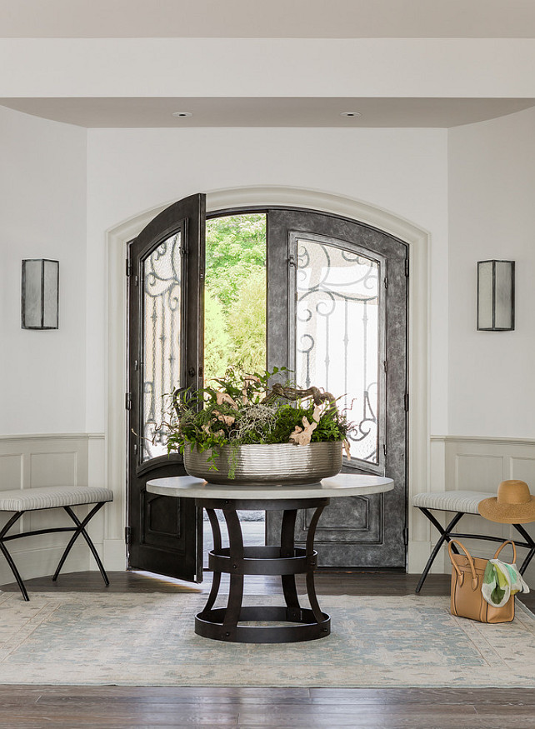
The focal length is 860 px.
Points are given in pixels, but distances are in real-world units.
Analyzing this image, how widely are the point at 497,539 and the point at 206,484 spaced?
1.95 metres

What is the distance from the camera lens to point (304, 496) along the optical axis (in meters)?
3.85

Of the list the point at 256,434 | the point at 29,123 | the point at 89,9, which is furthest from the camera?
the point at 29,123

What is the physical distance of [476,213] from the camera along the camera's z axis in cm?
578

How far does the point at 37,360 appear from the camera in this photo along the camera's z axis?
5766 mm

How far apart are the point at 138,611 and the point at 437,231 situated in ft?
10.4

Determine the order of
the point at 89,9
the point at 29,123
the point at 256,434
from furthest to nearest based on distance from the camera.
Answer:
the point at 29,123 → the point at 89,9 → the point at 256,434

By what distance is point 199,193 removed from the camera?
552 cm

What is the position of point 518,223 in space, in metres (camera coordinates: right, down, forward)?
(1.63, -0.91, 5.59)

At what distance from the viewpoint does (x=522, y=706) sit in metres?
3.31

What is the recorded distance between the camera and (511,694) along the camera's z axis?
11.3 ft

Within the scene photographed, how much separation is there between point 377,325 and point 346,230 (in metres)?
0.70

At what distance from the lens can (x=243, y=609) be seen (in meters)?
4.43

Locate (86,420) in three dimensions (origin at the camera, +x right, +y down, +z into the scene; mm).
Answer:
(-1260, 388, 5977)

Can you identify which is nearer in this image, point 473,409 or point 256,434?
point 256,434

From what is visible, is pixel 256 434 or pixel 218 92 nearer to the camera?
pixel 256 434

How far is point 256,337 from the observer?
11.9 m

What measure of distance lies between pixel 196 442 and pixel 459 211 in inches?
111

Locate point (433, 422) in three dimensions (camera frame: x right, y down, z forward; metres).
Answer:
(1.14, 0.40, 5.88)

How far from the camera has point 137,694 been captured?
3420mm

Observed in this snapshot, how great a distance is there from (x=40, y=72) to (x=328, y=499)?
3201 millimetres

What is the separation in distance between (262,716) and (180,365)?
274 cm
